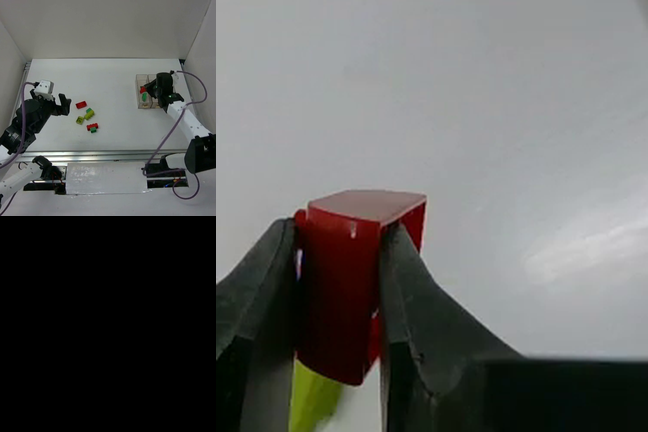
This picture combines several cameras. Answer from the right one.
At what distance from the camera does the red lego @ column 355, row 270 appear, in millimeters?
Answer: Around 112 millimeters.
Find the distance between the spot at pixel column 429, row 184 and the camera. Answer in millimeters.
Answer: About 386 millimeters.
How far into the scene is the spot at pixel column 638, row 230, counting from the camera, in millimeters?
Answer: It's about 313 millimeters away.
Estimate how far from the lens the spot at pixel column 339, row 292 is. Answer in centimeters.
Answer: About 10.2 centimeters.
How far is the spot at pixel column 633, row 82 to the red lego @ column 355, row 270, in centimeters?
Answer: 22.9 centimeters
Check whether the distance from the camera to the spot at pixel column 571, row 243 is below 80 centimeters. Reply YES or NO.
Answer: YES.
